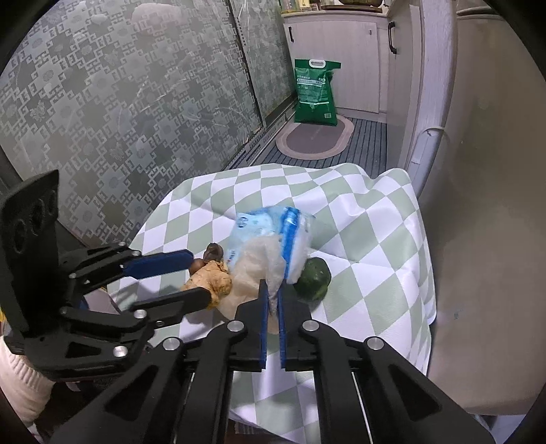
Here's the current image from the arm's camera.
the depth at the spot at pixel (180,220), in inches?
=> The spot at pixel (180,220) sits about 8.9 in away.
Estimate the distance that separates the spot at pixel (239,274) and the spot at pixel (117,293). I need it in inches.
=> 6.2 in or so.
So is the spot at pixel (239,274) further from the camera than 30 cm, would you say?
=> nope
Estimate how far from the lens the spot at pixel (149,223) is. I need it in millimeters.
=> Approximately 223 mm.
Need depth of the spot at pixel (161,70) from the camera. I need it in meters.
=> About 0.403 m.
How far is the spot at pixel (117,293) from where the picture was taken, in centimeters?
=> It's about 17.6 cm away.
